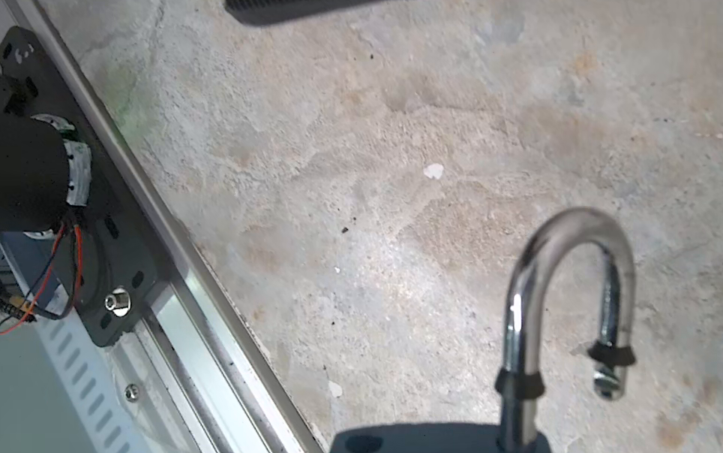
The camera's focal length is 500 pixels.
[request] Find the depth of the surface at x=90, y=378.
(A) 33.3 cm
(B) 23.7 cm
(C) 46.7 cm
[reply] (A) 33.3 cm
[request] Quick one: depth of the surface at x=263, y=77?
(A) 15.8 cm
(B) 27.7 cm
(C) 84.6 cm
(D) 48.4 cm
[reply] (B) 27.7 cm
[request] Which of these two is further from the camera: the surface at x=547, y=157, the surface at x=415, y=161?
(A) the surface at x=547, y=157
(B) the surface at x=415, y=161
[reply] (B) the surface at x=415, y=161
[request] How far is the surface at x=547, y=157 located from the surface at x=192, y=31?
(A) 21.1 cm
(B) 34.3 cm
[reply] (A) 21.1 cm
[request] How far away from the viewer does the surface at x=697, y=220 sit?
(A) 17.3 cm
(B) 12.2 cm
[reply] (A) 17.3 cm
